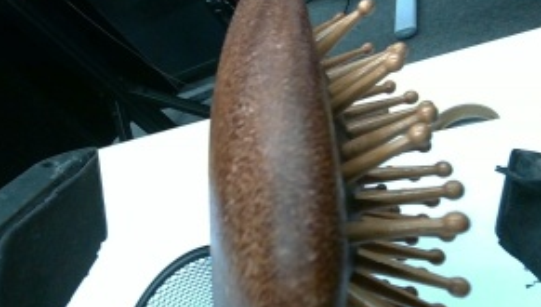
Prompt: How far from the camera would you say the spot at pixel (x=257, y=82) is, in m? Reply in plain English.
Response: The depth of the spot at pixel (x=257, y=82) is 0.056 m.

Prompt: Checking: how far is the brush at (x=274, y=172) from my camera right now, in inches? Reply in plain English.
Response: Along the camera's viewing axis, the brush at (x=274, y=172) is 1.9 in out.

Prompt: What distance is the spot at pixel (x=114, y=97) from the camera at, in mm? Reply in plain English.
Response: The z-distance from the camera to the spot at pixel (x=114, y=97) is 1483 mm.

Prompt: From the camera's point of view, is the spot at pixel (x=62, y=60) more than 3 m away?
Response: No.

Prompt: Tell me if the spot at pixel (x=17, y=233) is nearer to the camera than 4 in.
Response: Yes.

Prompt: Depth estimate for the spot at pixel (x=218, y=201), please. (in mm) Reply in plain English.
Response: In camera coordinates, the spot at pixel (x=218, y=201) has a depth of 47 mm.

